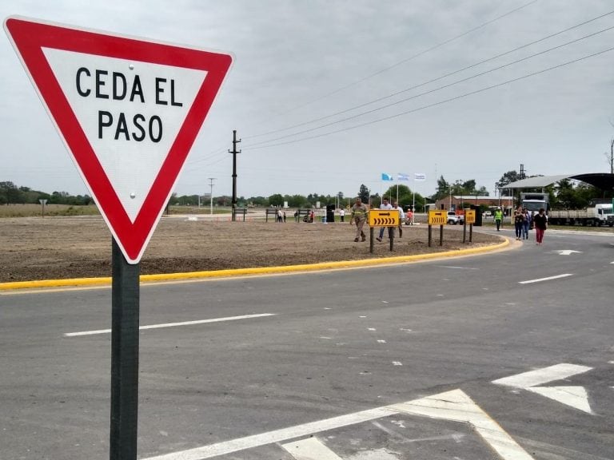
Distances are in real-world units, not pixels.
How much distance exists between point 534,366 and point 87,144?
5268 millimetres

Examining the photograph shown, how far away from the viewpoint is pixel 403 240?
25.2 m

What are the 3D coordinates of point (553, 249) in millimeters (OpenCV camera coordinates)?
(9791, 778, 23422)

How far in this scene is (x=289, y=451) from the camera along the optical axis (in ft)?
12.6

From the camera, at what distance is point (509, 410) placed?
4.70 m

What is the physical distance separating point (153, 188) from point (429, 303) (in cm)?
819

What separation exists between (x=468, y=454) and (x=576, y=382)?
2.10 meters

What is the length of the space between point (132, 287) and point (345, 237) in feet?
81.5

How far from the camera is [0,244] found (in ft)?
64.2

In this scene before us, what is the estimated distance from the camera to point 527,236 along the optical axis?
3155 cm

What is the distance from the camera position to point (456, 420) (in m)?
4.44

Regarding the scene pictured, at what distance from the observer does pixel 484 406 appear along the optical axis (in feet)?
15.6

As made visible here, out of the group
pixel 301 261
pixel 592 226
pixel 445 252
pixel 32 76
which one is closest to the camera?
pixel 32 76

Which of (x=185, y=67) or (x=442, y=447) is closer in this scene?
(x=185, y=67)

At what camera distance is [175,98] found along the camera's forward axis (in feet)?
7.30

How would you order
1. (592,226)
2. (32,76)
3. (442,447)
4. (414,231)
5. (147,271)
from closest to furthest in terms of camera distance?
1. (32,76)
2. (442,447)
3. (147,271)
4. (414,231)
5. (592,226)

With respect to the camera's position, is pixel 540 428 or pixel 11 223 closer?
pixel 540 428

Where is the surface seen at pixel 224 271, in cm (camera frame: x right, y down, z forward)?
(-187, 95, 1335)

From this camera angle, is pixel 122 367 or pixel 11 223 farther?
pixel 11 223

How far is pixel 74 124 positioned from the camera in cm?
201

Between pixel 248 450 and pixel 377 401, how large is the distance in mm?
1367

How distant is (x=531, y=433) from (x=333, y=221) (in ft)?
156

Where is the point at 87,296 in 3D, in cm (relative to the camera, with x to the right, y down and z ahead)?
(-371, 113, 998)
